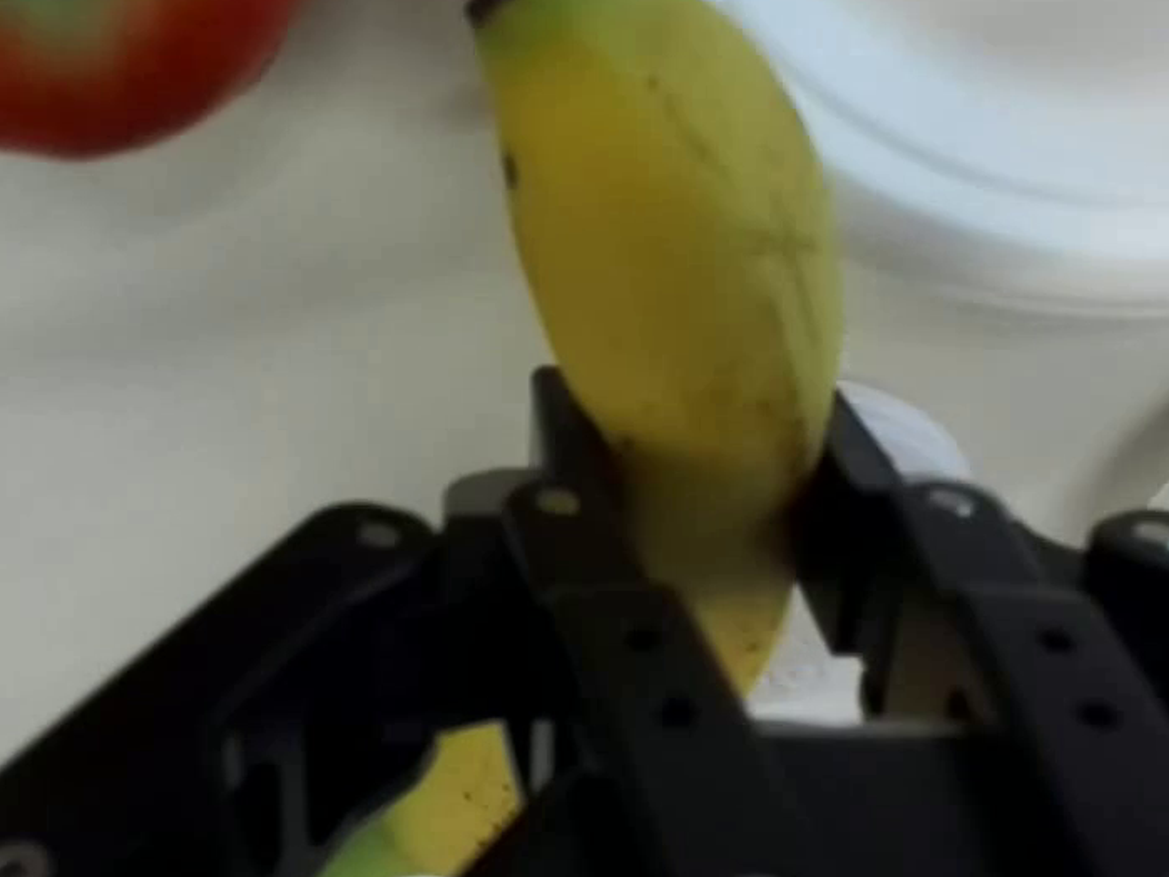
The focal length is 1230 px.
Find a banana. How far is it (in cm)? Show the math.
Position in the image: (659, 166)
Edges: (551, 345), (836, 243)
Size in the image = √((836 - 551)² + (345 - 243)²) = 303 px
Real size ≈ 3.3 cm
Depth = focal length × real size / size in the image = 1230 × 3.3 / 303 = 13.4 cm
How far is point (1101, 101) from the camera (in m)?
0.189
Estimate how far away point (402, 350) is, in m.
0.224
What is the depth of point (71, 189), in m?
0.207
